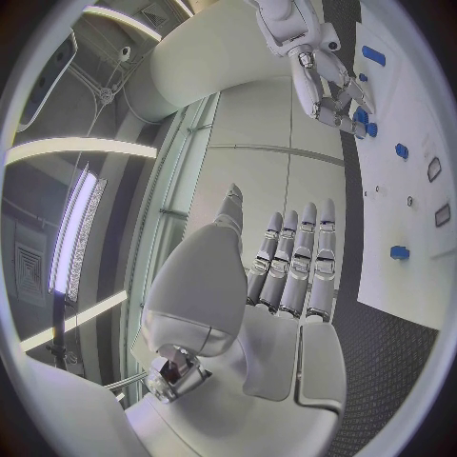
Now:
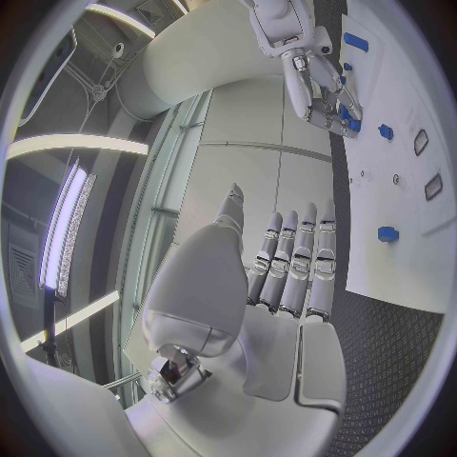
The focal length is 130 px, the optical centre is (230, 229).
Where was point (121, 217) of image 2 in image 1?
[130, 219]
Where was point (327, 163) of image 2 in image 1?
[338, 166]
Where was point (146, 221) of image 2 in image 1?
[154, 222]
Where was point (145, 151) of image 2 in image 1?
[152, 154]
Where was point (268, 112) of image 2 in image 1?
[277, 115]
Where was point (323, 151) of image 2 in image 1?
[334, 155]
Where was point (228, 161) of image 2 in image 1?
[237, 164]
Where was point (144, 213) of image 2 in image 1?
[152, 215]
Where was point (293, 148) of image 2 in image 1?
[302, 150]
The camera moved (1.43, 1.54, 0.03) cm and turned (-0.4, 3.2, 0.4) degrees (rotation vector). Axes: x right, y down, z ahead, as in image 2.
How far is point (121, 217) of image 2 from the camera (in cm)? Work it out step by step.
Match in image 1: (130, 219)
Lens distortion: too large to triangulate
Estimated depth ≈ 147.3 cm
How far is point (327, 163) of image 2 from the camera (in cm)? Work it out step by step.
Match in image 1: (338, 166)
Lens distortion: too large to triangulate
Estimated depth ≈ 90.1 cm
